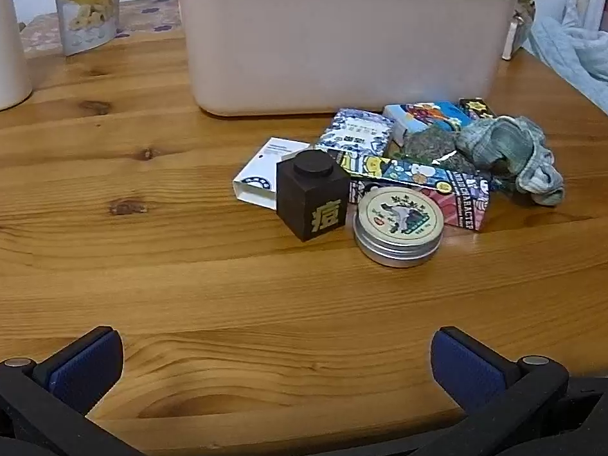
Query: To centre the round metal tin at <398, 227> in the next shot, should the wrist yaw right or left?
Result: right
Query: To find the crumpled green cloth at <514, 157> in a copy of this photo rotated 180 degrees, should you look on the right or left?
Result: left
